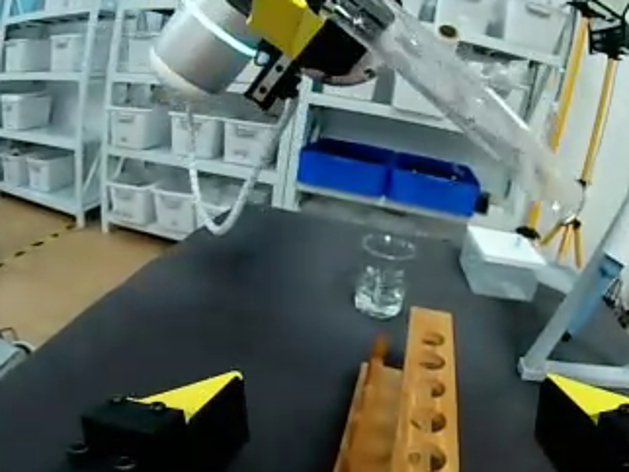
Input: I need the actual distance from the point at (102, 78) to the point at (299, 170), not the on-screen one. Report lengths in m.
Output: 1.59 m
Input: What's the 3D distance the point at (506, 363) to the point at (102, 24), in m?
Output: 2.97 m
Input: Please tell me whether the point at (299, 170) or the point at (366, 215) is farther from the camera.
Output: The point at (366, 215)
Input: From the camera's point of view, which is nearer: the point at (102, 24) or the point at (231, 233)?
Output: The point at (231, 233)
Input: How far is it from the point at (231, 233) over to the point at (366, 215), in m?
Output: 1.63 m
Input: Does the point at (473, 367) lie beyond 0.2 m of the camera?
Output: Yes
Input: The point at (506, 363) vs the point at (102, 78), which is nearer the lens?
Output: The point at (506, 363)
